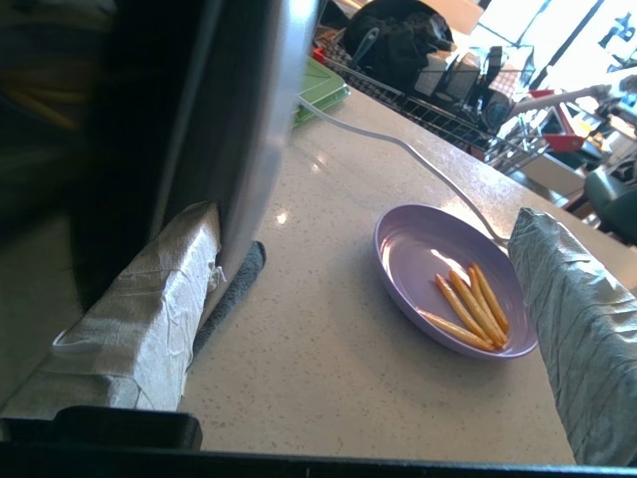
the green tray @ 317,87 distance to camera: 24.2 in.
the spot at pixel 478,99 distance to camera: 44.3 in.
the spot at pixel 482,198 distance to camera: 25.1 in.
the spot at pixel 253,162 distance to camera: 5.0 in.
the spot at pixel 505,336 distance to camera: 16.2 in.
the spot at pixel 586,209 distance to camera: 81.7 in.
